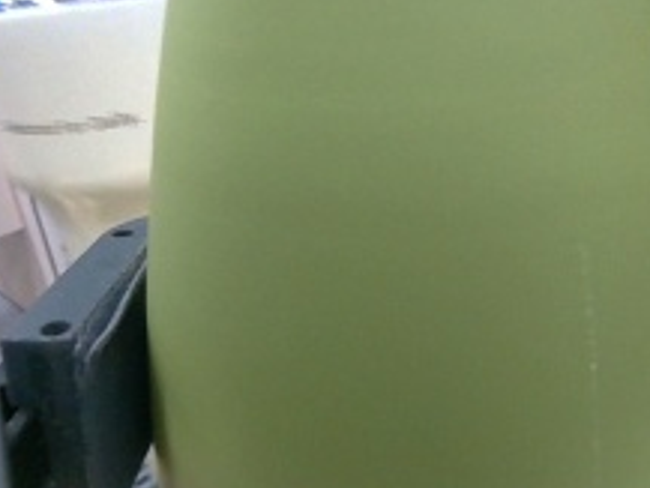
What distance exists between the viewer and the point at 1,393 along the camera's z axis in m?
0.071

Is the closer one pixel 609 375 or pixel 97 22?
pixel 609 375

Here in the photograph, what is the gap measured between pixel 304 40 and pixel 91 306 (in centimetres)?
4.0

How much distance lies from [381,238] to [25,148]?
0.150 metres

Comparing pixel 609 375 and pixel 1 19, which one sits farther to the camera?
pixel 1 19

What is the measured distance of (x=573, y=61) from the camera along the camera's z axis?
5.5 cm

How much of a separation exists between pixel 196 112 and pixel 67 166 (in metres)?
0.128

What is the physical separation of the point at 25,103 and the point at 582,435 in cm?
15.8

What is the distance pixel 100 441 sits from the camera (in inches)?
2.88

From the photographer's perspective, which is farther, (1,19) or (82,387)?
(1,19)

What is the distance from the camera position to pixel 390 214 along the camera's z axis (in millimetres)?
56

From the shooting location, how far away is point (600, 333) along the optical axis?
0.200 ft

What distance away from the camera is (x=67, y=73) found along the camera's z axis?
0.163 meters

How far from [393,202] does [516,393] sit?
21 millimetres

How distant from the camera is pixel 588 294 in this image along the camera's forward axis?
59mm

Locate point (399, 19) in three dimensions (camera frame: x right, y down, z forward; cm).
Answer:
(0.6, -1.9, 5.3)

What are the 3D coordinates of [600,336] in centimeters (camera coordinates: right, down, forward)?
(2.6, 0.9, 6.1)

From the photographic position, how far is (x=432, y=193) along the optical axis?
55 mm

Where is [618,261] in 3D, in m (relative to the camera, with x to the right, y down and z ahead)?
(0.028, 0.002, 0.060)

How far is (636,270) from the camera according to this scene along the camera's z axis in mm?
61
